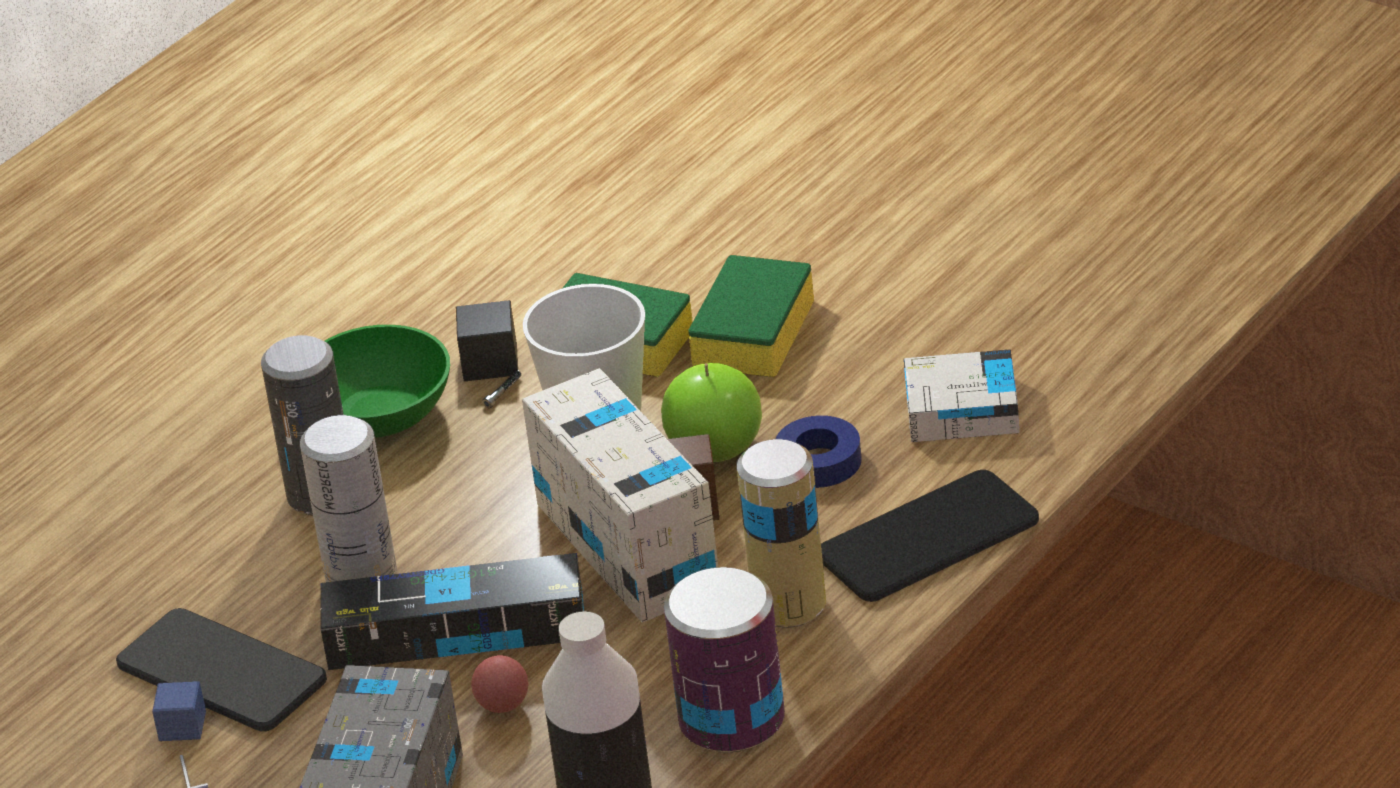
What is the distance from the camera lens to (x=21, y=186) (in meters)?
3.59

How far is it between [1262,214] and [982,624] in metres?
0.75

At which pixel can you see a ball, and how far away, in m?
[499, 684], 2.963 m

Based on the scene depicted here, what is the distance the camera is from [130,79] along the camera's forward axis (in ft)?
12.19

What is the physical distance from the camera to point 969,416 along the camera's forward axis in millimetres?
3180

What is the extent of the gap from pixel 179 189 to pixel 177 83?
0.553ft

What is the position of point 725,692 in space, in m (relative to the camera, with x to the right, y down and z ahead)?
(0.017, 0.202, 2.895)

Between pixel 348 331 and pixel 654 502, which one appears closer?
pixel 654 502

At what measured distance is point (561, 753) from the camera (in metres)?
2.84

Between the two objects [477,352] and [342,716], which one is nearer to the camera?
[342,716]

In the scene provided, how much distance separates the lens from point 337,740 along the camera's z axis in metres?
2.86

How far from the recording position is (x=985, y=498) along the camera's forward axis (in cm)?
311.8

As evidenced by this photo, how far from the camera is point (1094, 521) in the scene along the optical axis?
4136 millimetres

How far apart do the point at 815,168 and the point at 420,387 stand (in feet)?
1.36

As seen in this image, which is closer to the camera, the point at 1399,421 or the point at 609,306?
the point at 609,306

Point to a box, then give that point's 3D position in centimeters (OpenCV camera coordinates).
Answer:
[961, 395], at (19.5, 0.1, 318.9)

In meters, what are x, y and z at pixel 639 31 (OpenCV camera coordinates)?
(-0.052, -0.314, 3.700)

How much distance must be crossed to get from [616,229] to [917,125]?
276 millimetres

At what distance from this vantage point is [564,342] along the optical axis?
323.4 centimetres
